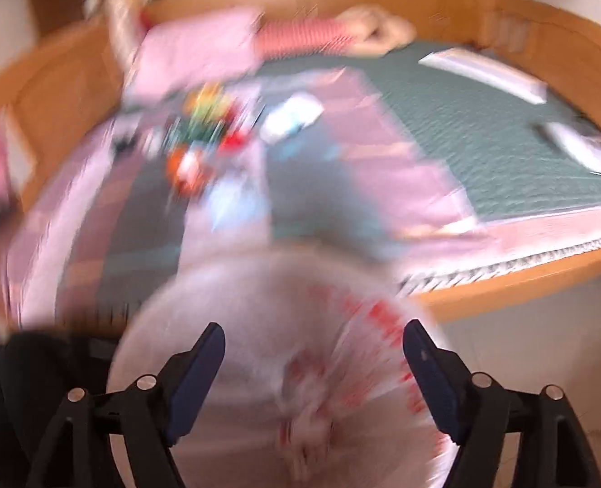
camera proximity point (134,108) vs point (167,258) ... Point (167,258)
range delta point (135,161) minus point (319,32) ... -0.38 meters
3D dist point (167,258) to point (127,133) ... 0.56 meters
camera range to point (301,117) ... 0.47 meters
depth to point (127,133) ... 0.65 meters
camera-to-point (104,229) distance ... 0.40 meters
